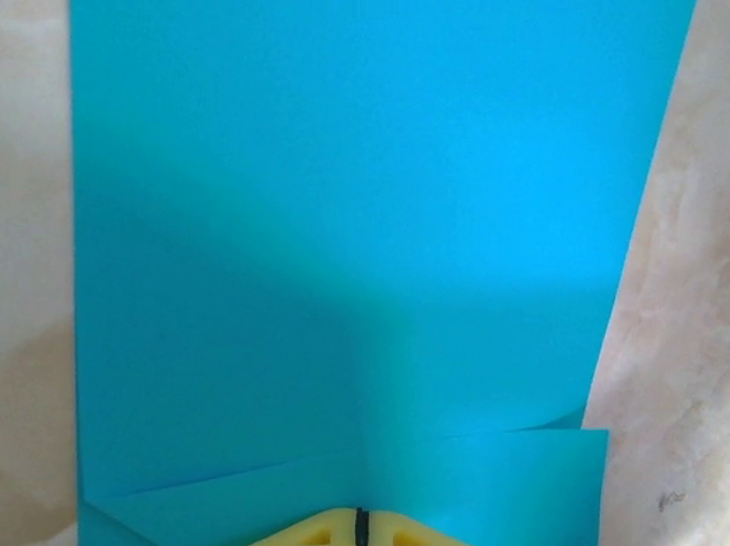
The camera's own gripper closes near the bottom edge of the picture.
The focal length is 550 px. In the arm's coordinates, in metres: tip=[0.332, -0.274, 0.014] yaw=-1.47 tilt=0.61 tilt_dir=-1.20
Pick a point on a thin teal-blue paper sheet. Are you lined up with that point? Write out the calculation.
Thin teal-blue paper sheet: pixel (355, 212)
Going straight down, the gripper lands at: (356, 535)
Gap right in the image ≈ -0.001 m
Gap up in the image ≈ 0.055 m
Image right, in the arm's axes = (cos(yaw), sin(yaw)) = (cos(-1.47), sin(-1.47)) = (0.101, -0.995)
Image up, in the arm's axes = (-sin(yaw), cos(yaw)) = (0.995, 0.101)
Move = gap right · image right + gap up · image up = -0.001 · (0.101, -0.995) + 0.055 · (0.995, 0.101) = (0.055, 0.007) m
Goal = tip + move = (0.332, -0.274) + (0.055, 0.007) = (0.387, -0.267) m
Distance to move = √(0.055² + 0.007²) = 0.055 m
Lined up (within 0.02 m)? 0.055 ≥ 0.02, so no
